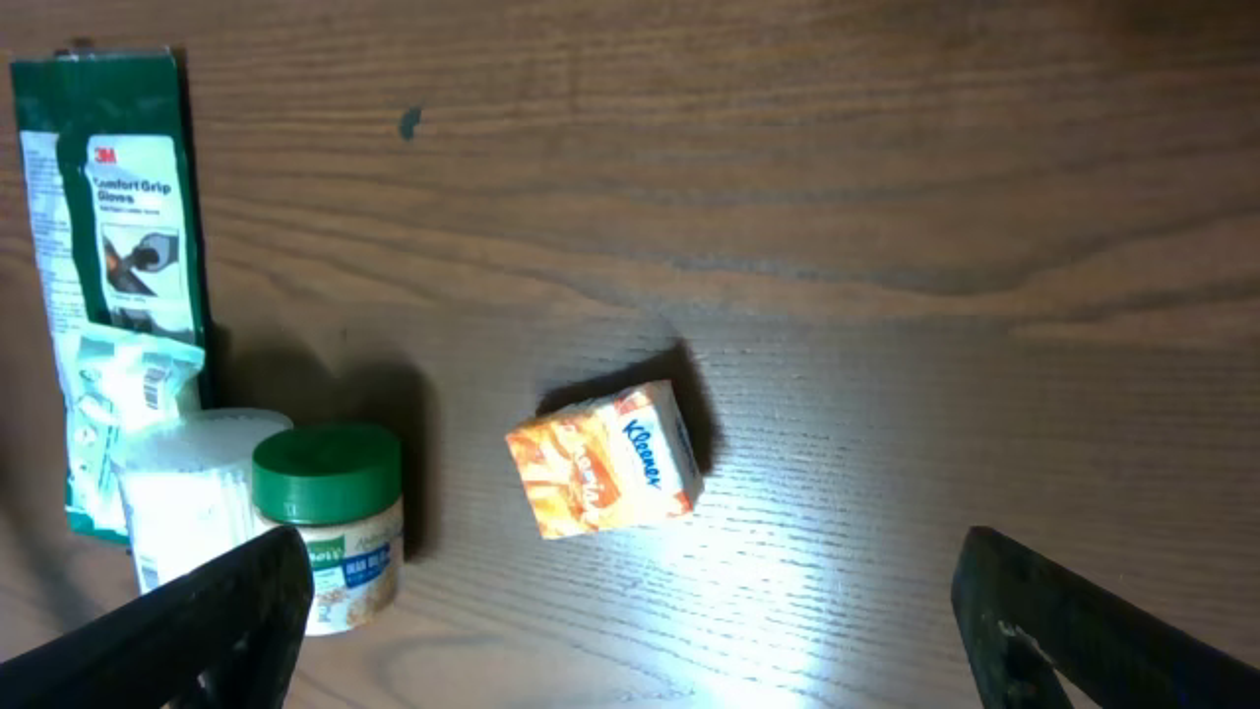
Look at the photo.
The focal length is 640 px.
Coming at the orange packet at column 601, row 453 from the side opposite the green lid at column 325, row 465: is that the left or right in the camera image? right
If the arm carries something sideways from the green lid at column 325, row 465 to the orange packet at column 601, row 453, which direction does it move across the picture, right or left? right
